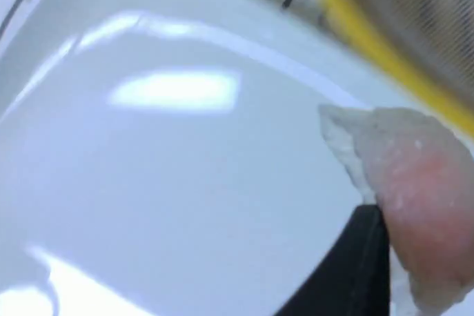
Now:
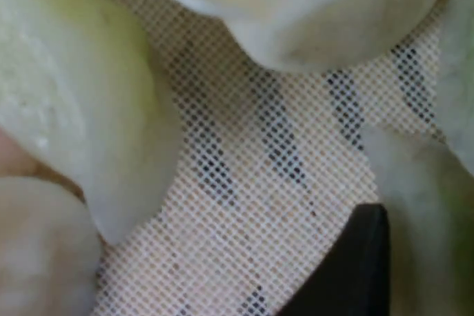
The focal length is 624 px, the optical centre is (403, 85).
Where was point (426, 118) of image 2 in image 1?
out of view
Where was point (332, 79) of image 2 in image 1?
out of view
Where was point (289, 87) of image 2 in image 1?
out of view
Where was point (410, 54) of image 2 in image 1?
out of view
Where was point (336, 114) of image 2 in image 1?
out of view
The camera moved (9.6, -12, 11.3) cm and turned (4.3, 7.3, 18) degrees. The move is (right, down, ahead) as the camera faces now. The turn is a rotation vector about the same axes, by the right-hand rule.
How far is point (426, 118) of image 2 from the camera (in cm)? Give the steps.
Same point in image 1: out of view, so can't triangulate
Estimated depth ≈ 12.2 cm
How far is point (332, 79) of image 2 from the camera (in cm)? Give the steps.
Same point in image 1: out of view, so can't triangulate
Estimated depth ≈ 12.2 cm
